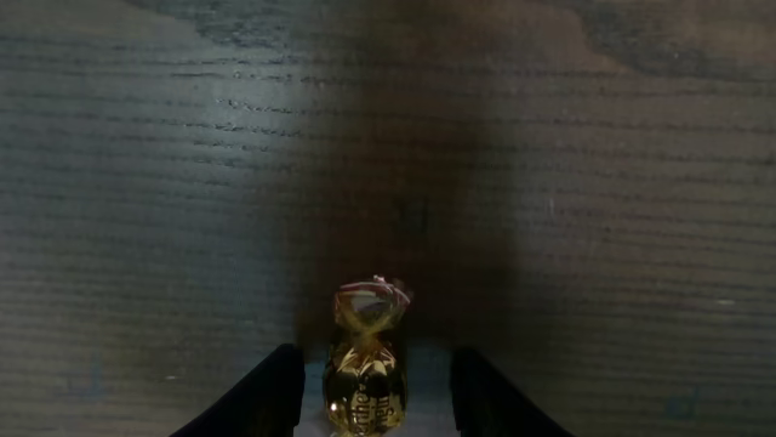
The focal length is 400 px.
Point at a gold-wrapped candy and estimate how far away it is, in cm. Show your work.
Location: (365, 375)
Edge pixels: (329, 355), (402, 357)
Size in the image = sqrt((402 - 329)^2 + (357 - 355)^2) = 73 px
Actual size: about 1.7 cm
Distance from the camera = focal length * actual size / size in the image = 400 * 1.7 / 73 = 9.3 cm
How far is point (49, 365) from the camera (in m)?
0.11
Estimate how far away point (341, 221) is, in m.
0.10
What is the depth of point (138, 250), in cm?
9.8
